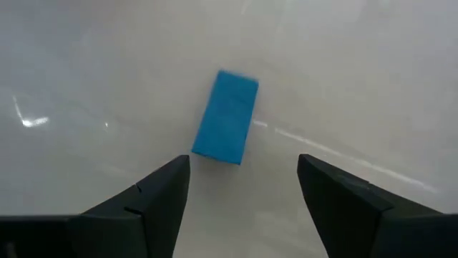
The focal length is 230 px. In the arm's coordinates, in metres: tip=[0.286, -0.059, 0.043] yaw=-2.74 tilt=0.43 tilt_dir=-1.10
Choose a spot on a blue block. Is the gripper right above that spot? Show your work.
Blue block: at (225, 125)
Where the gripper would land: (245, 158)
Gap right in the picture ~ -0.013 m
Gap up in the picture ~ 0.022 m
Picture right, in the arm's axes = (cos(yaw), sin(yaw)) = (cos(-2.74), sin(-2.74)) = (-0.920, -0.391)
Picture up, in the arm's axes = (-sin(yaw), cos(yaw)) = (0.391, -0.920)
Move = gap right * picture right + gap up * picture up = -0.013 * (-0.920, -0.391) + 0.022 * (0.391, -0.920) = (0.021, -0.015) m
Target = tip + move = (0.286, -0.059) + (0.021, -0.015) = (0.307, -0.074) m
Length of the move = sqrt(0.021**2 + (-0.015)**2) = 0.026 m
Lined up (within 0.02 m)? 0.026 >= 0.02, so no
